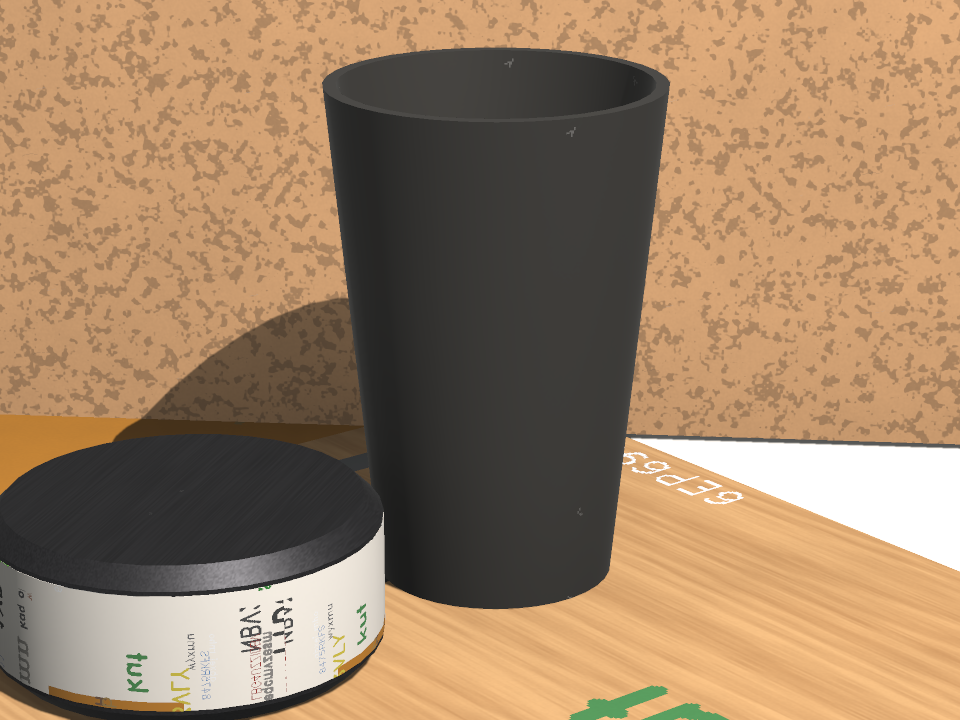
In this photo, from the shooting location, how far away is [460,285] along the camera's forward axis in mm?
559

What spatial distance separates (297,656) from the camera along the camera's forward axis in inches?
21.09

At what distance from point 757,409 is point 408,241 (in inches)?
6.50

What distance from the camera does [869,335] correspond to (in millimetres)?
685

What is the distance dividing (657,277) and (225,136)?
0.388 feet

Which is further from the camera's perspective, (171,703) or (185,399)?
(185,399)

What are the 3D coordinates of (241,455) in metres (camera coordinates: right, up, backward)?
(-0.053, -0.021, -0.584)

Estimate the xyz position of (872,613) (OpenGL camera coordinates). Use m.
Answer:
(0.088, -0.057, -0.588)

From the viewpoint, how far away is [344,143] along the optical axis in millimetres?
566

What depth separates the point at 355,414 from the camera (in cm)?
70.5

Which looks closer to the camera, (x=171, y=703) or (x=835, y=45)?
(x=171, y=703)

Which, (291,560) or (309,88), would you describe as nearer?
(291,560)

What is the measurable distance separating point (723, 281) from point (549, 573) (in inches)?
4.95

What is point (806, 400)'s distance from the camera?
0.692 metres

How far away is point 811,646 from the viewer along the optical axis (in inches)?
22.49

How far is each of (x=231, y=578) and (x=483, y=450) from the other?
0.245 feet

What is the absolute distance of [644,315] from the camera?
2.260 feet
